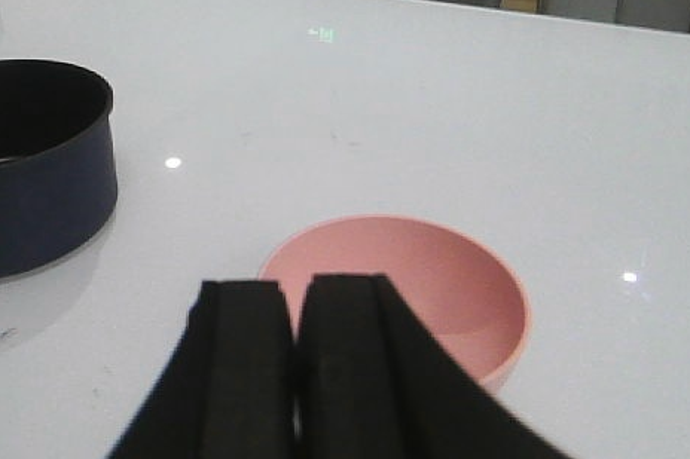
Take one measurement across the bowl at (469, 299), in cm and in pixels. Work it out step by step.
Real size: about 13.2 cm
Edge pixels: (279, 249), (528, 328)
Apparent size = sqrt((528 - 279)^2 + (328 - 249)^2) = 261 px
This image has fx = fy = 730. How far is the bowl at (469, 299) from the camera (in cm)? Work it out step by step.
Distance from the camera = focal length * real size / apparent size = 730 * 13.2 / 261 = 36.9 cm
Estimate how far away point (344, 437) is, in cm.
8.1
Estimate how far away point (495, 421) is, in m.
0.077
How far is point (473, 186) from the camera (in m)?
0.561
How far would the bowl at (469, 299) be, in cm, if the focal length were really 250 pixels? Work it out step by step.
Distance from the camera = focal length * real size / apparent size = 250 * 13.2 / 261 = 12.6 cm
